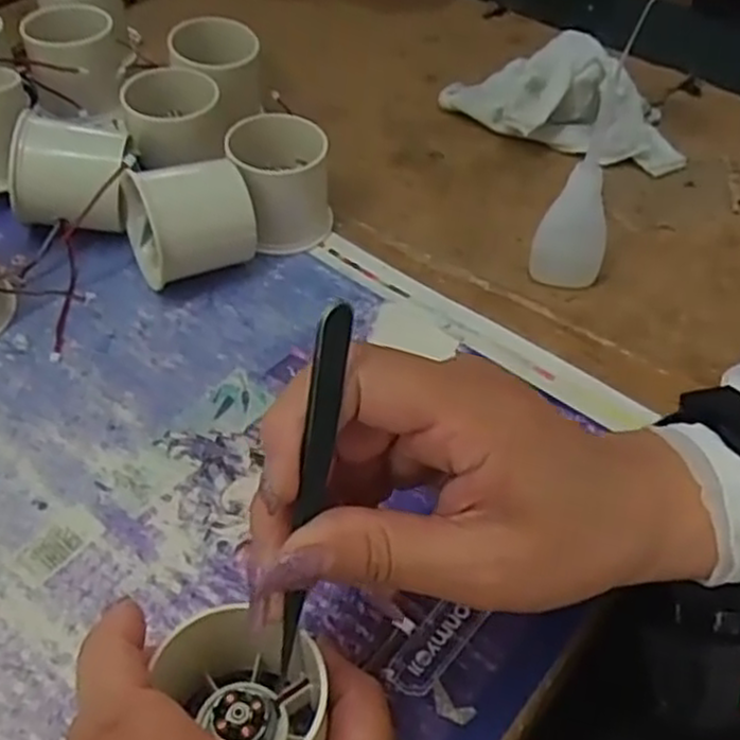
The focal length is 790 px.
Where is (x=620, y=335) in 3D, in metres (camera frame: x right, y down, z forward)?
(0.121, -0.017, 0.380)

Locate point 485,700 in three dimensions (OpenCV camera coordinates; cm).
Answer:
(3.9, 11.1, 26.5)

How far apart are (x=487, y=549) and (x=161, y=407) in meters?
0.184

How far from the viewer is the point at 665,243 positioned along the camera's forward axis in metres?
0.429

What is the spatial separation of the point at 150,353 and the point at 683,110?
39.3 cm

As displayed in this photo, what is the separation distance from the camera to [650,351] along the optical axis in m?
0.374

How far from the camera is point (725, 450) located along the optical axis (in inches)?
9.97

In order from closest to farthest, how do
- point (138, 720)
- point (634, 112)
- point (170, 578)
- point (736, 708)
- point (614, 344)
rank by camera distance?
point (138, 720), point (736, 708), point (170, 578), point (614, 344), point (634, 112)

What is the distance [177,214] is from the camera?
1.168 ft

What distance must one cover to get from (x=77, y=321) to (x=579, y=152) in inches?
12.23

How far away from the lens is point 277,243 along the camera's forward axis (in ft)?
1.334

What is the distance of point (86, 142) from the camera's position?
386 millimetres

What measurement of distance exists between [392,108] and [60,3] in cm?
20.7

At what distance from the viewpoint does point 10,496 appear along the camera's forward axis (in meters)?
0.310

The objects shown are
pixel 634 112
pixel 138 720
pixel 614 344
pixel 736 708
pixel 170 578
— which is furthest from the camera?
pixel 634 112

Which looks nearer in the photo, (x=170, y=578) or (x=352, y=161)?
(x=170, y=578)

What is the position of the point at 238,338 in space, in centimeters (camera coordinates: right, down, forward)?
(-6.2, -1.5, 37.0)

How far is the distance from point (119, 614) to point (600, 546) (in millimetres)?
132

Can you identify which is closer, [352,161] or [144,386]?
[144,386]

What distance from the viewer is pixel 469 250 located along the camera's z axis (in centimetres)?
42.4

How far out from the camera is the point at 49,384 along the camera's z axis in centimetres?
34.6

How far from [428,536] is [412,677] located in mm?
87

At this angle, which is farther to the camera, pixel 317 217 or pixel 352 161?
pixel 352 161
